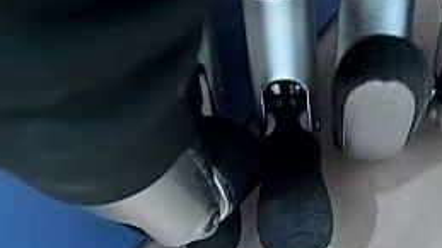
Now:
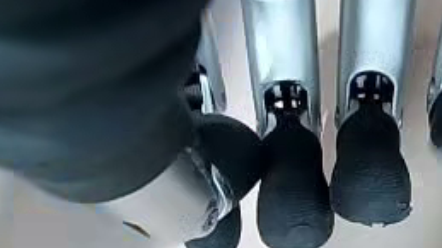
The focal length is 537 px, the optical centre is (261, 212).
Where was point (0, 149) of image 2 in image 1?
on the gripper
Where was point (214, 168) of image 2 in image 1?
on the gripper
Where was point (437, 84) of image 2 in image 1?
moved
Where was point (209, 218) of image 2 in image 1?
on the gripper
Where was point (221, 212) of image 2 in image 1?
on the gripper
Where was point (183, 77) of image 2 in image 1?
on the gripper
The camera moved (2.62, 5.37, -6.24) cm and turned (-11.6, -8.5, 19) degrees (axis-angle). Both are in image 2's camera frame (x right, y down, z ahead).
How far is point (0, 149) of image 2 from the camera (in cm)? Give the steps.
Same point in image 1: it moves with the camera, so can't triangulate
Depth by eye ≈ 5.5 cm
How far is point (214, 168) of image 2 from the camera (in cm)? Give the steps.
Same point in image 1: it moves with the camera, so can't triangulate
Depth by eye ≈ 10.6 cm
